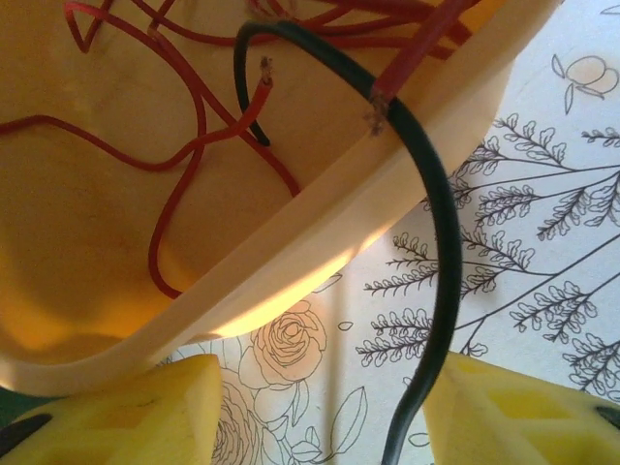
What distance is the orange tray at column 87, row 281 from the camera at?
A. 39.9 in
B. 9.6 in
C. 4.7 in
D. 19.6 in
C
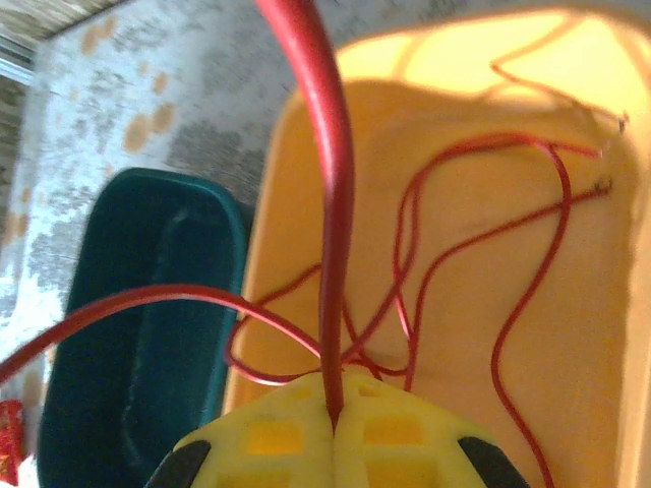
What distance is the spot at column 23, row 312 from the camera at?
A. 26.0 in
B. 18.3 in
B
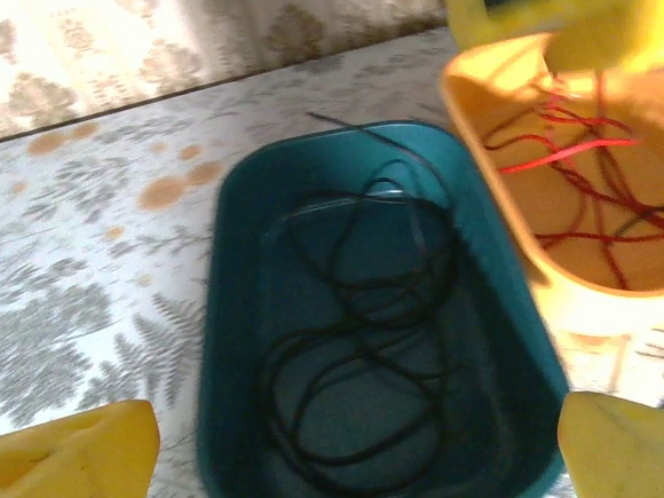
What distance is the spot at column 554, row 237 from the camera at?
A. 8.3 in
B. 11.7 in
B
